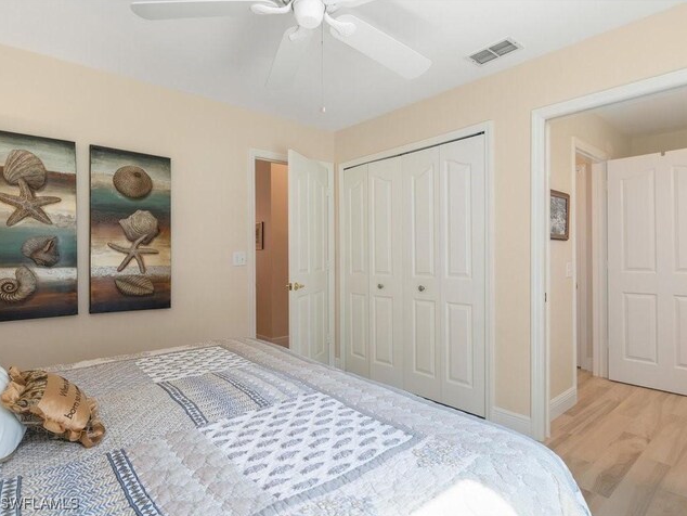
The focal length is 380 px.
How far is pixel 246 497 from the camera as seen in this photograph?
80 centimetres

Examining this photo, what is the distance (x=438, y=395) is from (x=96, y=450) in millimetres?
2476

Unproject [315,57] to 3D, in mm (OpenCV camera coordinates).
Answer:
(-173, -1246, 2345)

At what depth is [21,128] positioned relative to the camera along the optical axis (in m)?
2.25

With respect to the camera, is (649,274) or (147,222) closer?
(147,222)

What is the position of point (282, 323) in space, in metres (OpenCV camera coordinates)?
(-0.78, 0.83, 4.77)

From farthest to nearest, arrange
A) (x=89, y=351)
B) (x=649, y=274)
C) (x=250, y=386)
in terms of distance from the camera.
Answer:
(x=649, y=274) → (x=89, y=351) → (x=250, y=386)

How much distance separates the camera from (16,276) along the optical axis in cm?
219

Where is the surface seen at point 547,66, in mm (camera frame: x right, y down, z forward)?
(1258, -1179, 2324)

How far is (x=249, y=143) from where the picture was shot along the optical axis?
10.7ft

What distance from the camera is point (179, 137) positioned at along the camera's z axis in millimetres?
2877

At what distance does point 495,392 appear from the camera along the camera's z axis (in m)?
2.61

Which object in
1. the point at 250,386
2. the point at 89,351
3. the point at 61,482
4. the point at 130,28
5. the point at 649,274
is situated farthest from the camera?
the point at 649,274

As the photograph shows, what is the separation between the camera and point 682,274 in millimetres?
3205

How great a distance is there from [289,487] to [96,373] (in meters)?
1.23

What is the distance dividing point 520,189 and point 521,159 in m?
0.19

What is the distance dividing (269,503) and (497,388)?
2217 millimetres

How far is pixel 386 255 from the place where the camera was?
3.35 meters

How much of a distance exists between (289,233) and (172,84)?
1376 mm

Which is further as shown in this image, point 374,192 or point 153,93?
point 374,192

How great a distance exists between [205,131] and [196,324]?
1.53 metres

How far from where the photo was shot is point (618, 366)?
355 centimetres

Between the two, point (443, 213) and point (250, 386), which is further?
point (443, 213)
